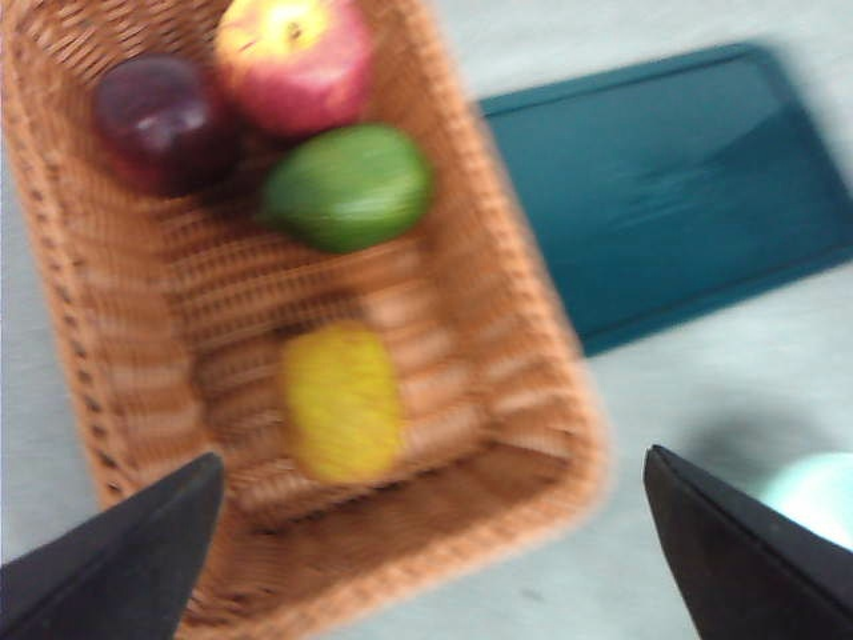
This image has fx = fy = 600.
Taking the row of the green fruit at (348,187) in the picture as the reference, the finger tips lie below it.
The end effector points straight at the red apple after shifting 6 centimeters left and 8 centimeters up.
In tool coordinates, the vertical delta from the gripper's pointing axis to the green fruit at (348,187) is 3 centimeters up.
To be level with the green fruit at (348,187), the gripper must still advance 17 centimeters.
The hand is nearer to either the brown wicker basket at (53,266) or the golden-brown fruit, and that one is the golden-brown fruit.
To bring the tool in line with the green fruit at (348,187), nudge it left.
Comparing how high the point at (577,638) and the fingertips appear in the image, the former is lower.
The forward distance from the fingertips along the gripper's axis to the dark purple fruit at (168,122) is 17 centimeters.
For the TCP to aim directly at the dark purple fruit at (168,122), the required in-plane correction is 11 centimeters left and 6 centimeters up.
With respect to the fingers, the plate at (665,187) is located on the right.
